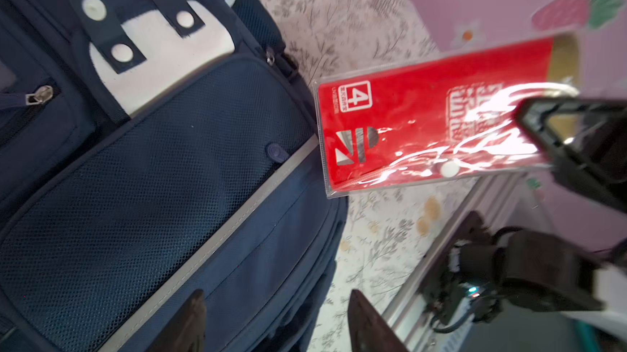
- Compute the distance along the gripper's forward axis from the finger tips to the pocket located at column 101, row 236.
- 2.7 inches.
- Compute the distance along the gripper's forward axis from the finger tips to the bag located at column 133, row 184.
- 3.7 inches.
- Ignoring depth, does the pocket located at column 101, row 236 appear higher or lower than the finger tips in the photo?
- Higher.
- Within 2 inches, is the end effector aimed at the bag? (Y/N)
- N.
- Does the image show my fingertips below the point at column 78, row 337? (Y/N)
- N.
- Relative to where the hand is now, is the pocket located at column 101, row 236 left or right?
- Left.
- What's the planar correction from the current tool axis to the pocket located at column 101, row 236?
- Left 4.7 inches / down 1.1 inches.
